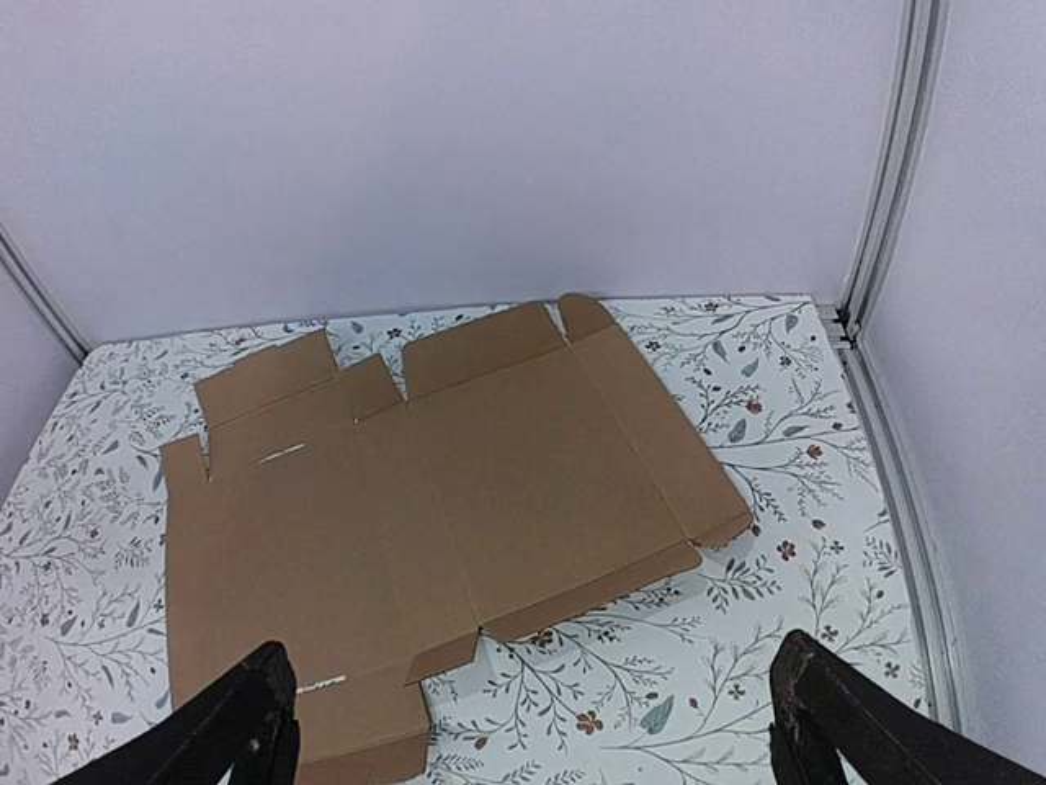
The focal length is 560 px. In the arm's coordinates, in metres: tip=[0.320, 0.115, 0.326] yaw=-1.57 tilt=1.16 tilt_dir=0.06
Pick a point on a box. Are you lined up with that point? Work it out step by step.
Box: pixel (365, 527)
Spot straight below the gripper: (597, 763)
Offset right in the picture ≈ -0.194 m
Offset up in the picture ≈ 0.207 m
Picture right, in the arm's axes = (cos(yaw), sin(yaw)) = (cos(-1.57), sin(-1.57)) = (0.001, -1.000)
Picture up, in the arm's axes = (-sin(yaw), cos(yaw)) = (1.000, 0.001)
Move = offset right × picture right + offset up × picture up = -0.194 × (0.001, -1.000) + 0.207 × (1.000, 0.001) = (0.207, 0.194) m
Target = tip + move = (0.320, 0.115) + (0.207, 0.194) = (0.527, 0.309) m
Distance to move = √(0.207² + 0.194²) = 0.284 m
Lined up (within 0.02 m)? 0.284 ≥ 0.02, so no
